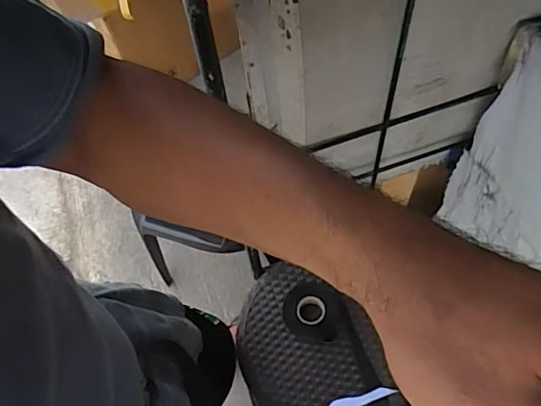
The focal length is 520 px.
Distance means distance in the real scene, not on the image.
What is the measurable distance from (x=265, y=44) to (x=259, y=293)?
0.497m

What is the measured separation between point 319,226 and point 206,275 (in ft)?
4.680

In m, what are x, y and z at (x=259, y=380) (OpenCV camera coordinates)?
(-0.018, 0.291, 0.853)

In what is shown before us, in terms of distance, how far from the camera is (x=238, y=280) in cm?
159.1

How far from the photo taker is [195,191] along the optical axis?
27.3 centimetres

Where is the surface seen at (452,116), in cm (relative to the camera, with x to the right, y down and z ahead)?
(27.2, -13.0, 77.8)

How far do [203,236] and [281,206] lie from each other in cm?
98.1

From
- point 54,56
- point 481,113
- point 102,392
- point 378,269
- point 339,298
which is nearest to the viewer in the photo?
point 378,269

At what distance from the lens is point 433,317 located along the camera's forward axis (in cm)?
17.8

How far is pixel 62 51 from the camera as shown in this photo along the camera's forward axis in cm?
30.4

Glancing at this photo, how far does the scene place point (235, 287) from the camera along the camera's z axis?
157.9 centimetres

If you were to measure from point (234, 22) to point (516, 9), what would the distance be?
348 millimetres

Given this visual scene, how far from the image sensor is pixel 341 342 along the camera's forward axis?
86.0 centimetres

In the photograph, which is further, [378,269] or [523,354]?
[378,269]

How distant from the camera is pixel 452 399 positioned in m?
0.164

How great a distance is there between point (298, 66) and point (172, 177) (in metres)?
0.347

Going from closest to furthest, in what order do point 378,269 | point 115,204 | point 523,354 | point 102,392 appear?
point 523,354 → point 378,269 → point 102,392 → point 115,204

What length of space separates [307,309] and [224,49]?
481mm

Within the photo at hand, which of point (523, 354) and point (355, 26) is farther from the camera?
point (355, 26)

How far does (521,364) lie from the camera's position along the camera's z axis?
0.157 m

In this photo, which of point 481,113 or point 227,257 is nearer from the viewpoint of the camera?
point 481,113

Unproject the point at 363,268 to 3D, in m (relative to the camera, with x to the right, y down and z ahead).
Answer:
(0.035, 0.025, 0.199)

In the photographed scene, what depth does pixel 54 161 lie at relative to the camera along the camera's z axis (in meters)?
0.355
